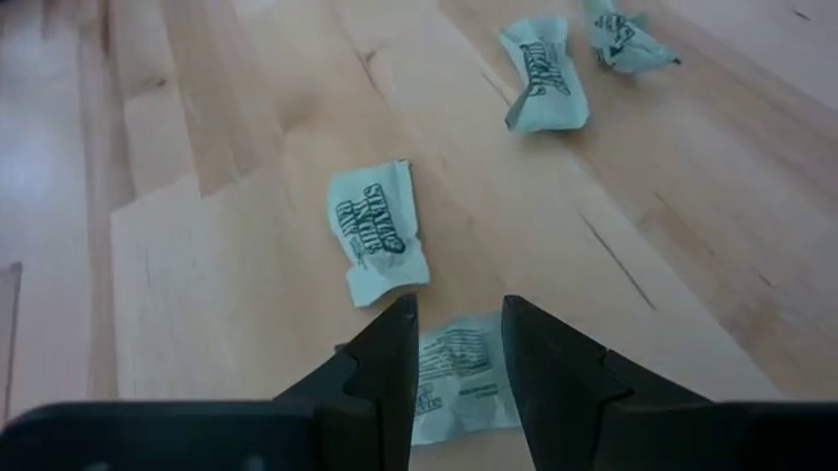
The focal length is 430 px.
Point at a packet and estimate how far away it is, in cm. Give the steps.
Location: (457, 380)
Endpoints: (447, 326), (466, 433)
Span in pixels = √((466 − 447)² + (433 − 326)²) = 109 px
True span ≈ 2.8 cm
Distance from the camera = focal length × true span / span in pixels = 430 × 2.8 / 109 = 11.0 cm
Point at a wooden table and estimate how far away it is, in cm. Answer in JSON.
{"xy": [262, 275], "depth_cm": 15.3}
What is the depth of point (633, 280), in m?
0.122
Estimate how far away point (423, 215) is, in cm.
14.9
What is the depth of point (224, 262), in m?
0.160
